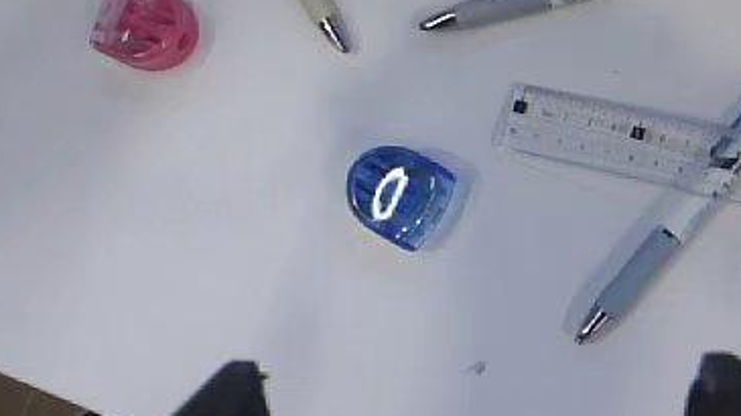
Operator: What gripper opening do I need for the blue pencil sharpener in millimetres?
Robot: around 42 mm
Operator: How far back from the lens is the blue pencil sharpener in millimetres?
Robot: around 391 mm
